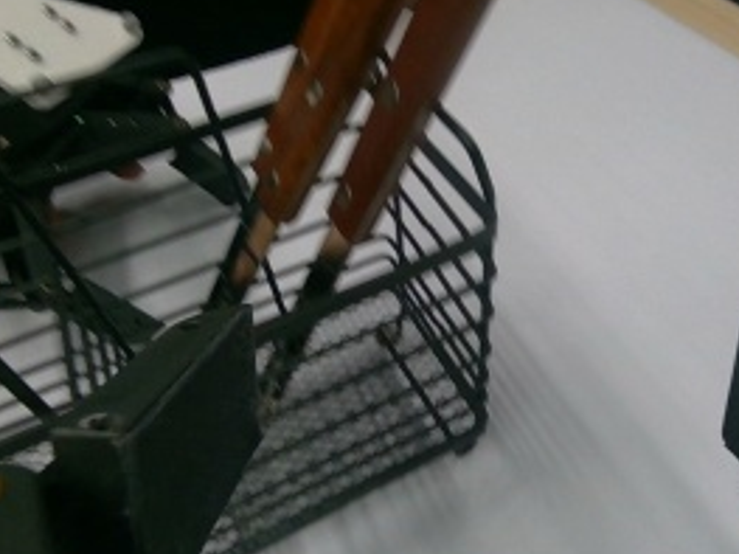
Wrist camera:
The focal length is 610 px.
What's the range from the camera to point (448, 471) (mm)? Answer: 235mm
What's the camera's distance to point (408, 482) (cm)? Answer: 23.4cm
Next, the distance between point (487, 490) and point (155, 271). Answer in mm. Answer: 201mm
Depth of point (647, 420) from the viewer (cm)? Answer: 23.7cm
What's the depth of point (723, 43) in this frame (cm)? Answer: 43.6cm
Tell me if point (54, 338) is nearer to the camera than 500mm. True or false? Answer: True
